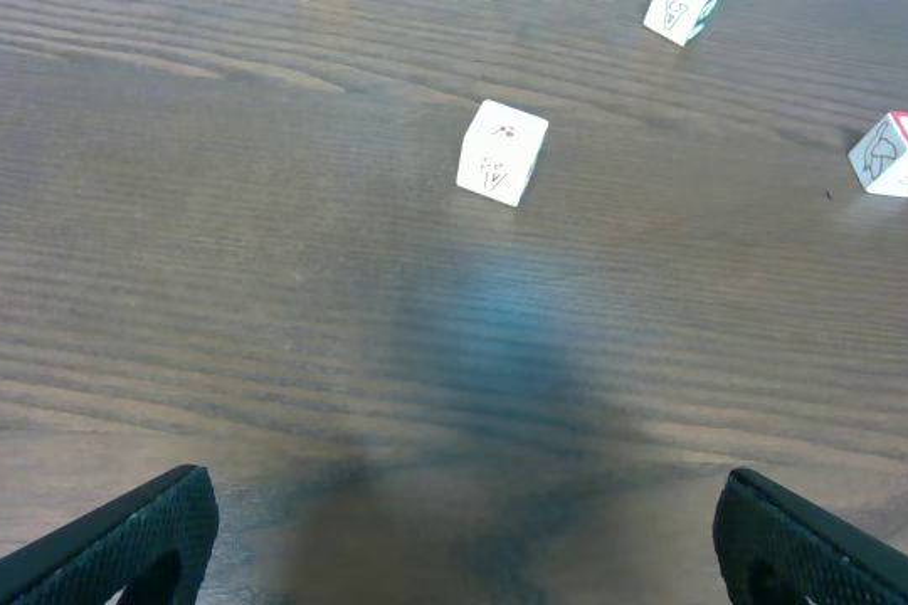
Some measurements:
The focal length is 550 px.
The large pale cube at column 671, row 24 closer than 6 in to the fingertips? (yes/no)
no
